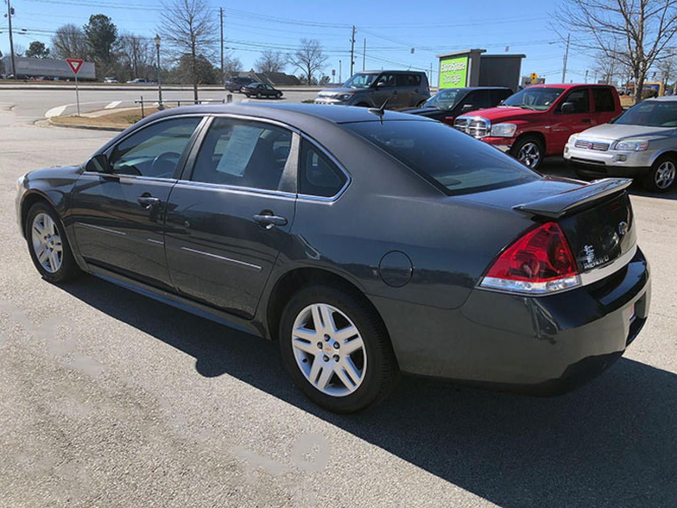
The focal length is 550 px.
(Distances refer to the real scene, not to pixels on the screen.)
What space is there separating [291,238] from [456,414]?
131 centimetres

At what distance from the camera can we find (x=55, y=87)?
5341cm

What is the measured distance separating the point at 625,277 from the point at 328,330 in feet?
4.96

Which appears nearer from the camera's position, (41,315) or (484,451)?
(484,451)

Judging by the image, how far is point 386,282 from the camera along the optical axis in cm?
255

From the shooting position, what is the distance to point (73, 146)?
49.7ft

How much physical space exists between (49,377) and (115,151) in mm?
1742

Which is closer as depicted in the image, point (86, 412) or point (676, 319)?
point (86, 412)

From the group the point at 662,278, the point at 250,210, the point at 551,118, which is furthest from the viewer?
the point at 551,118

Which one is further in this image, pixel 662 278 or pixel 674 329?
pixel 662 278

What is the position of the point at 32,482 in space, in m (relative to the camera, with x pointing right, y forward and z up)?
(-1.33, 2.38, -0.99)

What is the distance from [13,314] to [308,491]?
2.96 metres

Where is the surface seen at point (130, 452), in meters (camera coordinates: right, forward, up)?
(-0.99, 2.60, -0.94)

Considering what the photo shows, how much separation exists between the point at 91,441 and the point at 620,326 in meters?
2.57

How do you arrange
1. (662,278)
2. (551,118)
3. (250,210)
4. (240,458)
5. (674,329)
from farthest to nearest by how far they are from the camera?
1. (551,118)
2. (662,278)
3. (674,329)
4. (250,210)
5. (240,458)

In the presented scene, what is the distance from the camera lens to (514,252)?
7.59 ft

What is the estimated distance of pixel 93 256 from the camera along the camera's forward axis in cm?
415

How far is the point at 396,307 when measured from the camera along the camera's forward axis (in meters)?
2.54

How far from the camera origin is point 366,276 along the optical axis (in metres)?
2.60

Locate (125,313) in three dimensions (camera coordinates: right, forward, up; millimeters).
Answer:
(-1631, 4203, -455)

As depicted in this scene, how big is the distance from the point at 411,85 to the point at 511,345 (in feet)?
64.3

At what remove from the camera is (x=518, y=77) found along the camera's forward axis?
2473 centimetres

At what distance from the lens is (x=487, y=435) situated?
9.16 feet
